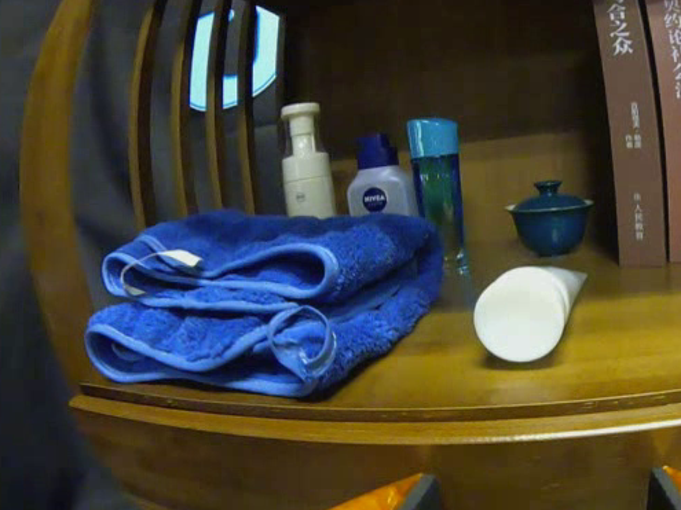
**Can the camera see the white pump bottle right now? Answer yes or no.**
yes

**Does the spot at x=585, y=172 or the small dark lidded cup sit farther from the camera? Tell me briefly.**
The spot at x=585, y=172 is further.

**I'm wondering how far the spot at x=593, y=370 is from the white tube seen at x=526, y=311. Tell me briefly.**
Best guess: 1.4 in.

**Where in the image can you see the folded blue towel?**
x=262, y=297

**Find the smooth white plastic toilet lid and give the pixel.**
The camera can't see the smooth white plastic toilet lid from here.

